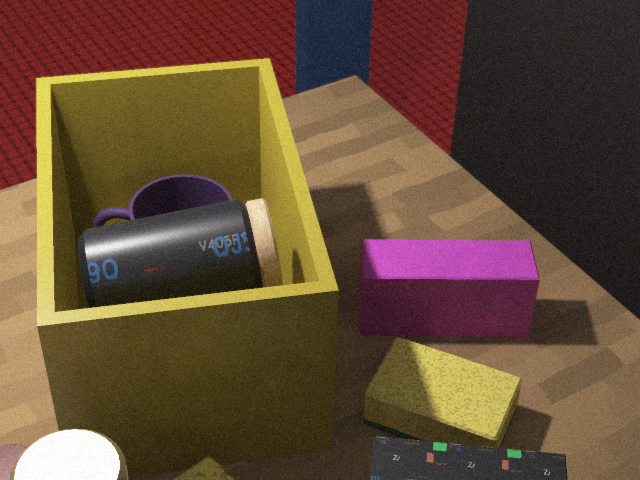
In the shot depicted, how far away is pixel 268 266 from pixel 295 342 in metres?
0.064

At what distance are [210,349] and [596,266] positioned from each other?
2.116 feet

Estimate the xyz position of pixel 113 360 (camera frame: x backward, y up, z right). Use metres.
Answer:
(-0.758, -0.082, -0.140)

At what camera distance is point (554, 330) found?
96.9 centimetres

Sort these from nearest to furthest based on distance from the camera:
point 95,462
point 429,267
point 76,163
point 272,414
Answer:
point 95,462, point 272,414, point 429,267, point 76,163

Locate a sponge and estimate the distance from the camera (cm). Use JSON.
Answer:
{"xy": [440, 397], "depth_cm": 85.9}

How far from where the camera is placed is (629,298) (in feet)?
4.090

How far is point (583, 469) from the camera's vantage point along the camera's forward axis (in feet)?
2.809

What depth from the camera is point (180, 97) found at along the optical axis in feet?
3.192

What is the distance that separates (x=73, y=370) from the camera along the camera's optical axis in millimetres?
757

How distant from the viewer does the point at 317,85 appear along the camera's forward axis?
226.9 centimetres

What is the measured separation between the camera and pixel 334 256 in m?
1.037

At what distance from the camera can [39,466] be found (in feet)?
2.339

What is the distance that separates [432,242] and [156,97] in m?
0.270

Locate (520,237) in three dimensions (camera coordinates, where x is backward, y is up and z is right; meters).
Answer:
(-1.063, 0.002, 0.191)

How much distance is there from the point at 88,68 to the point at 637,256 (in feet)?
6.553

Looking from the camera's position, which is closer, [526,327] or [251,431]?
[251,431]

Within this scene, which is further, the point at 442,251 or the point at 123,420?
the point at 442,251
